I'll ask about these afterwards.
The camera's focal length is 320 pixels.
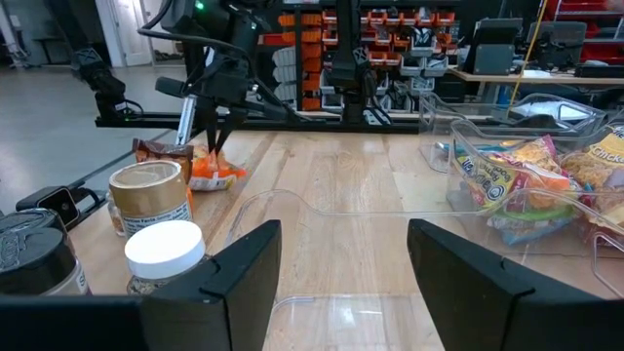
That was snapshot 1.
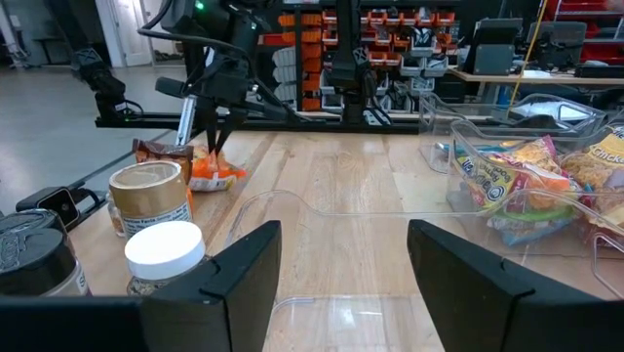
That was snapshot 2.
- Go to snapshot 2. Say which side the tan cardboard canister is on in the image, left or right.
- left
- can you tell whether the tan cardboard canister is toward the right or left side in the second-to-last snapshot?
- left
